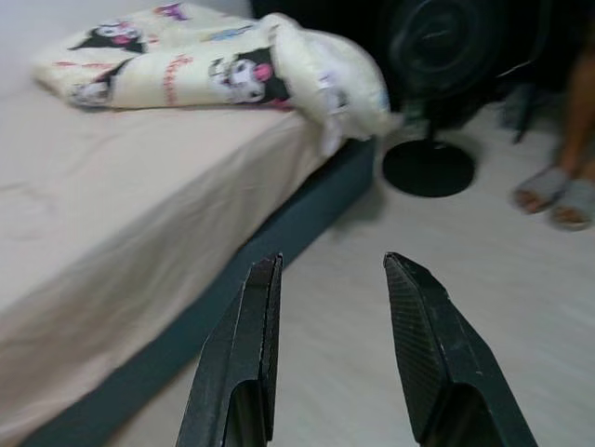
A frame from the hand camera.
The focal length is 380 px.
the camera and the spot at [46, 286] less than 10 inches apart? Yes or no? no
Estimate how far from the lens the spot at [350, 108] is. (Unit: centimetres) 82.7 centimetres
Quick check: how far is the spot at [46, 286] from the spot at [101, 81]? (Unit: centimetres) 55.7 centimetres
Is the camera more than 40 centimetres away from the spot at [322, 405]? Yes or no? yes
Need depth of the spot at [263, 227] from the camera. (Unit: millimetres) 923 millimetres
